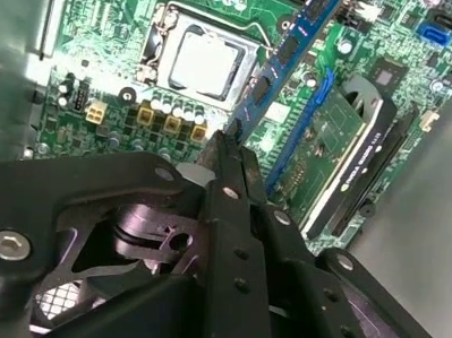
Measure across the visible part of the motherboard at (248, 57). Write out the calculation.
True span ≈ 24.7 cm
Edge pixels: (60, 18), (447, 99)
Apparent span = √((447 - 60)² + (99 - 18)²) = 395 px
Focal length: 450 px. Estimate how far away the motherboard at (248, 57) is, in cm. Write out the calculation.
Distance from the camera = focal length × true span / apparent span = 450 × 24.7 / 395 = 28.1 cm
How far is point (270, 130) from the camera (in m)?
0.301
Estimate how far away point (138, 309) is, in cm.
7.7
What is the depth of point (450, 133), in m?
0.281
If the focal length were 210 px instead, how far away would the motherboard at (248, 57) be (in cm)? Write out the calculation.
Distance from the camera = focal length × true span / apparent span = 210 × 24.7 / 395 = 13.1 cm
